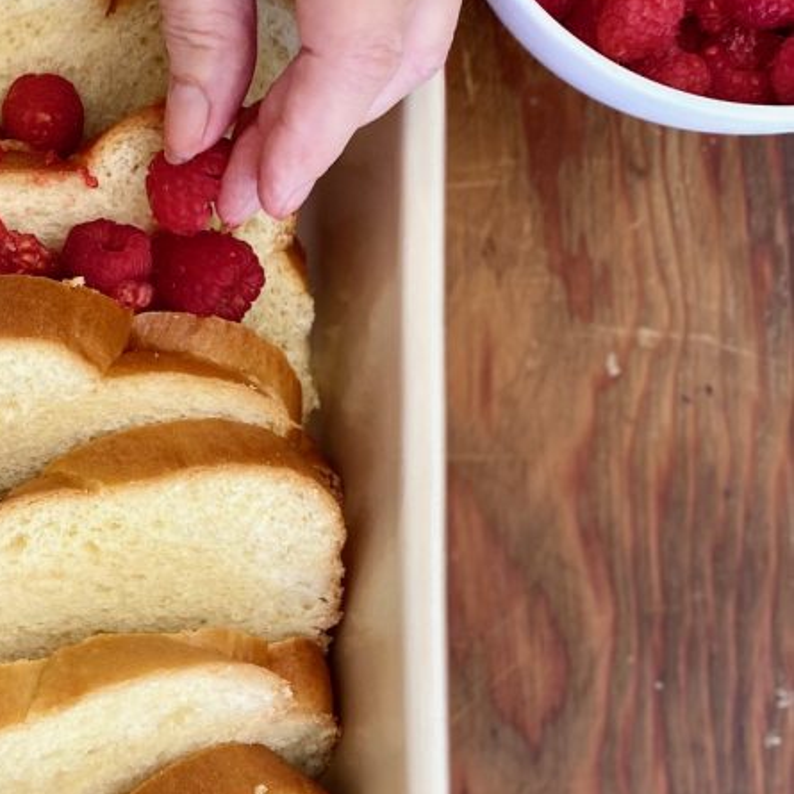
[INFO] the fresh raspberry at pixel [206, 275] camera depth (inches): 25
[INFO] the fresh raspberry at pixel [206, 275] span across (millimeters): 20
